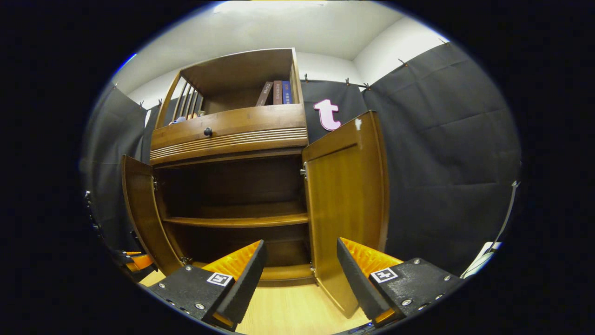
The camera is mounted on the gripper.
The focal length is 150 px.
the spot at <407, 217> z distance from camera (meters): 0.796
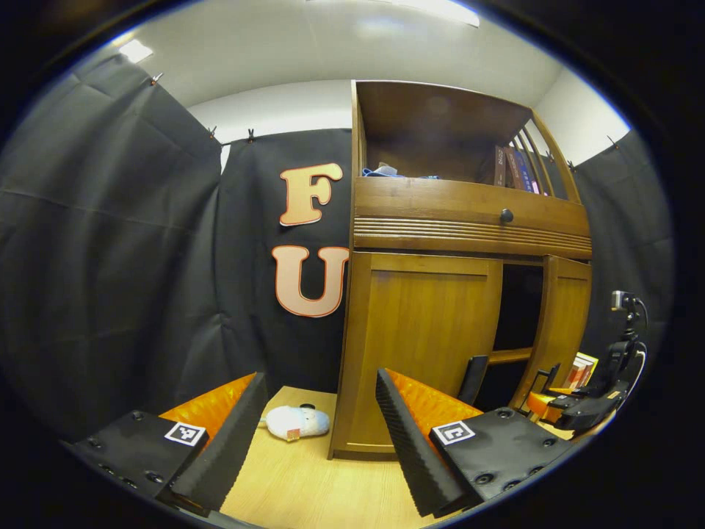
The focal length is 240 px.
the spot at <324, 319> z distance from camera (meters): 0.894
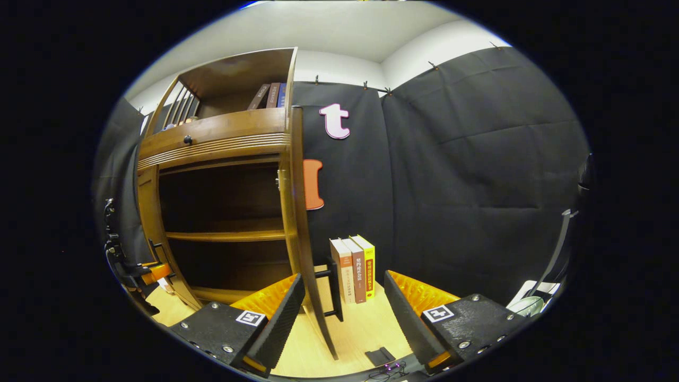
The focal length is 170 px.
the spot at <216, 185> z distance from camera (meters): 0.709
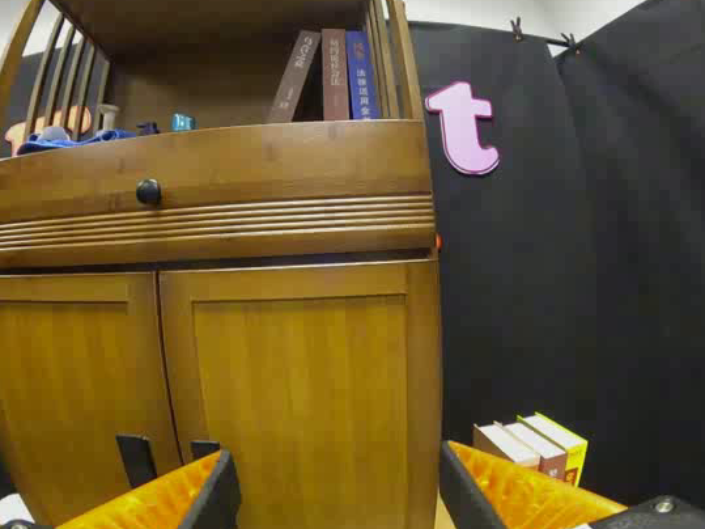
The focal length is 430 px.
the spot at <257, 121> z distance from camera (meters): 0.800
